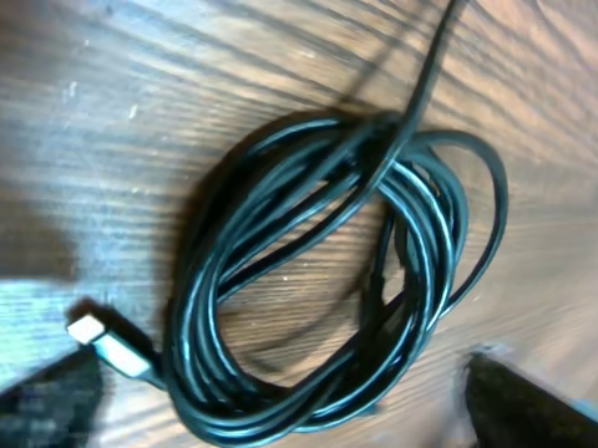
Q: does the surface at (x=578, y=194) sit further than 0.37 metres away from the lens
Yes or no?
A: No
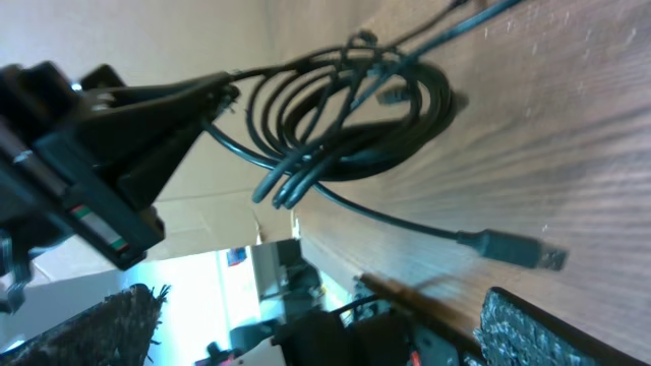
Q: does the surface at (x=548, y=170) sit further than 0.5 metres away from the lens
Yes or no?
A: No
